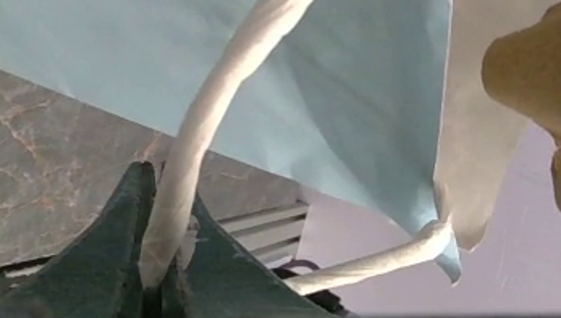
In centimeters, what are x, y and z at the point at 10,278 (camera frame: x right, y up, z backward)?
(-17.4, -7.8, -43.6)

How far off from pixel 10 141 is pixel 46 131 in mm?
29

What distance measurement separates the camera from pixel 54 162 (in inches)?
17.19

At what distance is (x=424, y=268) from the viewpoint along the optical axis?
84.5cm

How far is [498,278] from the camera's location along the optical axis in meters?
0.810

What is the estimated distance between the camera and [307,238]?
2.963 feet

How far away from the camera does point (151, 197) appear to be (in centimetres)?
12.1

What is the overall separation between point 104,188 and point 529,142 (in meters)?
0.482

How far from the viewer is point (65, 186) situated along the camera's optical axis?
0.456m

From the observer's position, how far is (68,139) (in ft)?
1.452

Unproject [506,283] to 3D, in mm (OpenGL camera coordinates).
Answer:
(234, -130, -805)

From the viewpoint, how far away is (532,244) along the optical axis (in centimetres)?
79.2

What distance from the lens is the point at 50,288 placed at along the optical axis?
0.081 metres

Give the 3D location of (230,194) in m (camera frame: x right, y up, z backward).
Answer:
(-0.051, -0.034, -0.690)

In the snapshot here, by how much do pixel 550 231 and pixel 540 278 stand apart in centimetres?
5.0
